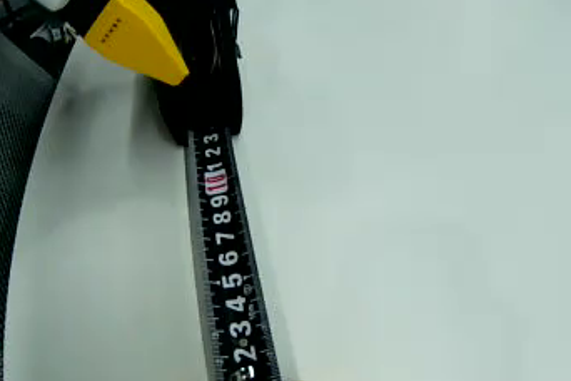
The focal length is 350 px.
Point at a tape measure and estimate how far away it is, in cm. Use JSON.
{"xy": [241, 350], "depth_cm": 11.9}
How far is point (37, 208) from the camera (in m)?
0.183
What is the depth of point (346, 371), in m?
0.126
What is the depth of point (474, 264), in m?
0.142
